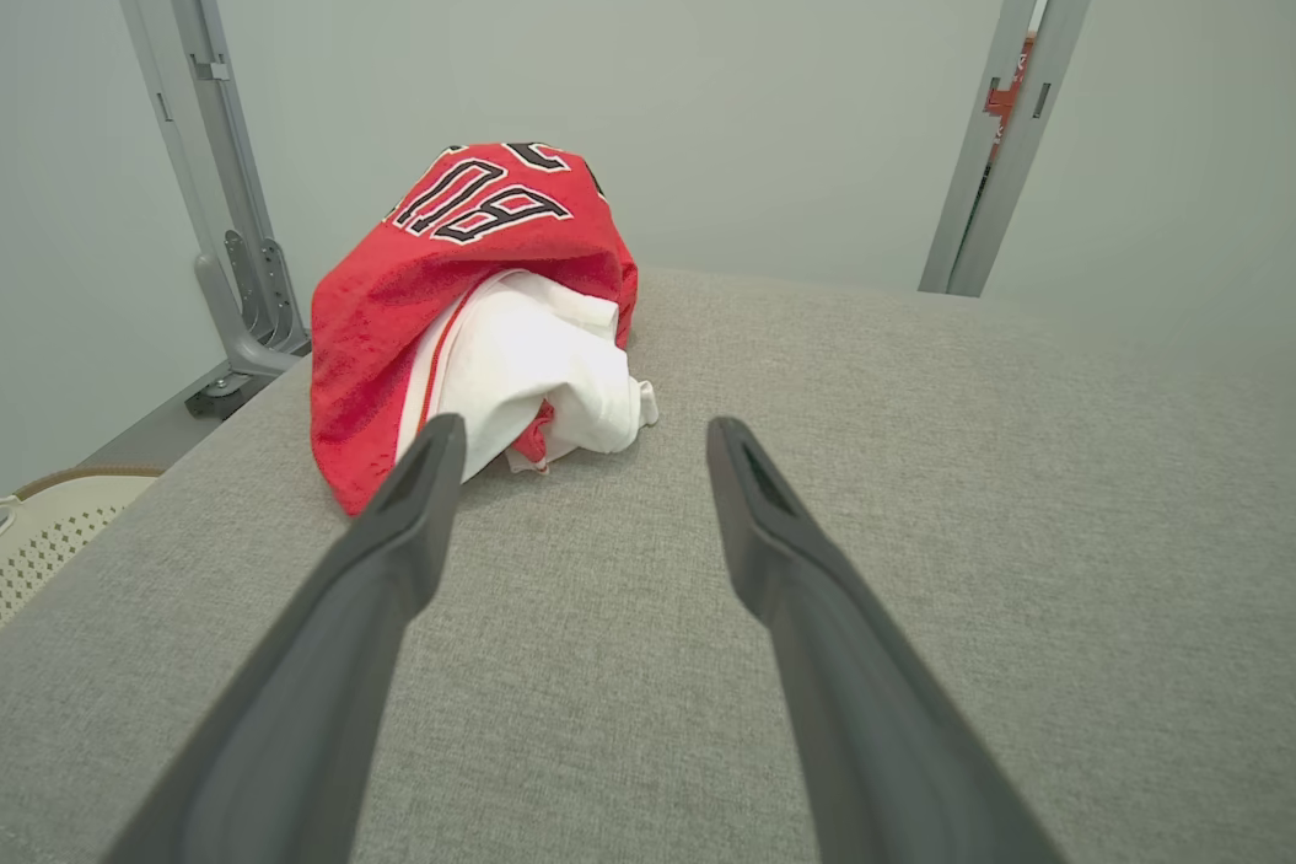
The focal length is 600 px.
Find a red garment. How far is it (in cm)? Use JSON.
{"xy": [504, 208], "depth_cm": 29.2}
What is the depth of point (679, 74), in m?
0.689
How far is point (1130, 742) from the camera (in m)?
0.178
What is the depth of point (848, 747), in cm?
5.8
